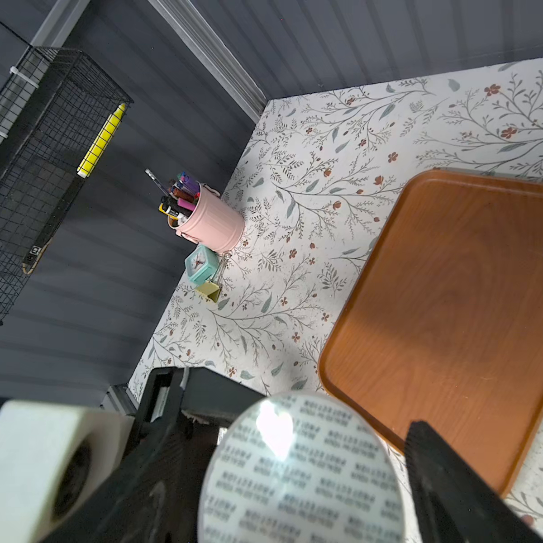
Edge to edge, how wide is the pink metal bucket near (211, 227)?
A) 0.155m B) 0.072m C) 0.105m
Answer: C
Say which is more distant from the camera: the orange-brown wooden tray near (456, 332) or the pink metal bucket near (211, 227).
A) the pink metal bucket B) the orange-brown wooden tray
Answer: A
